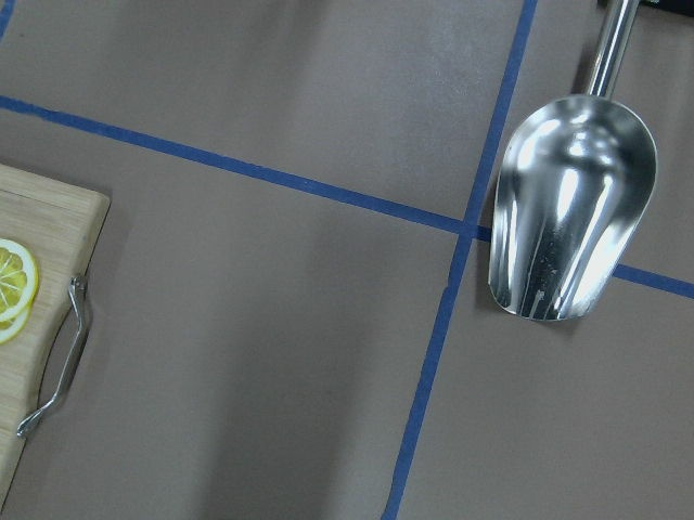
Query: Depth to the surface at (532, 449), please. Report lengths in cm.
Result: 33.7
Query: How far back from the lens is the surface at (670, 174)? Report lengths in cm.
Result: 35.3
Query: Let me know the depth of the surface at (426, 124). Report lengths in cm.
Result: 37.0
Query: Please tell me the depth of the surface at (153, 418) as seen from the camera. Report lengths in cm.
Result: 35.4
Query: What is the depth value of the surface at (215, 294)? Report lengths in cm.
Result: 36.3
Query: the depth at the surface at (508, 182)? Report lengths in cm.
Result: 33.1
